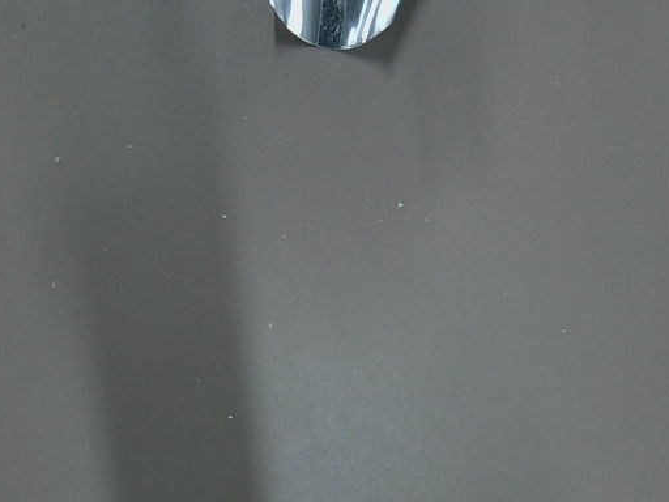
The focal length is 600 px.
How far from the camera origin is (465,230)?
13.95 inches

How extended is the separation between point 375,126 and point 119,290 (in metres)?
0.179

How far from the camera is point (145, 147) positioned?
13.69 inches

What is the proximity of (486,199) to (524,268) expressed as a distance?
0.046 m

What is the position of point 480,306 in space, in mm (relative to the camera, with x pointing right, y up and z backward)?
(85, -33, -358)

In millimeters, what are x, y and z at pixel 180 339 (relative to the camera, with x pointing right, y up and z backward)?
(-91, -52, -358)

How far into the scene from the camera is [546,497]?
1.209 ft

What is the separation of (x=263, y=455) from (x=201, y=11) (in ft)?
0.863

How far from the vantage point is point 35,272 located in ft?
1.158

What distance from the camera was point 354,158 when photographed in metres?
0.350

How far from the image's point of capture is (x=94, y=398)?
0.360 m

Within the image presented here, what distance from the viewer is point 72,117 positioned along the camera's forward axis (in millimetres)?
346

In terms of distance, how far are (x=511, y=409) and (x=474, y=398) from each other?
0.075 ft

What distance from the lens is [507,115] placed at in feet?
1.145

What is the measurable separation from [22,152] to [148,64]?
90 mm

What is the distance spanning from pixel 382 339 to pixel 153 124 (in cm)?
18.3

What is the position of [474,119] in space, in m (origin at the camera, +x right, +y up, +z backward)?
(0.081, 0.076, -0.349)

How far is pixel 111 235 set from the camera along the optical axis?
0.352 meters

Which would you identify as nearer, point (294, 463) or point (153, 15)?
point (153, 15)
